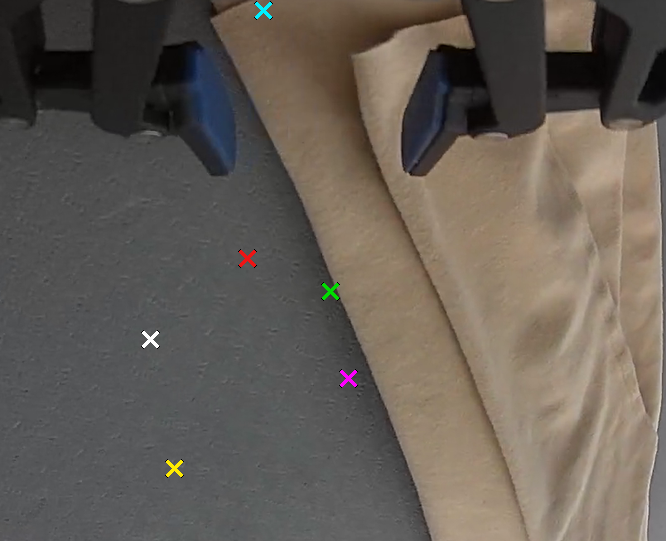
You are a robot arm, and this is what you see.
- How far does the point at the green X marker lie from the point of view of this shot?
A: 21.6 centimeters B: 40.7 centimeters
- A: 21.6 centimeters
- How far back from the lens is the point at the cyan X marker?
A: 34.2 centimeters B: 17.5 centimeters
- B: 17.5 centimeters
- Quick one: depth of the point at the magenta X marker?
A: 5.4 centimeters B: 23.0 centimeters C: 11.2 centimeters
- B: 23.0 centimeters
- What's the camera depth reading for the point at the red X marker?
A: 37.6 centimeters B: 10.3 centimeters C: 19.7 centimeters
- C: 19.7 centimeters
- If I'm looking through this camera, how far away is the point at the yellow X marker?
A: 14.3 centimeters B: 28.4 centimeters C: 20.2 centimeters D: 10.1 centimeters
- C: 20.2 centimeters
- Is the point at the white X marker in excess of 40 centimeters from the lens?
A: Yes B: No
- B: No
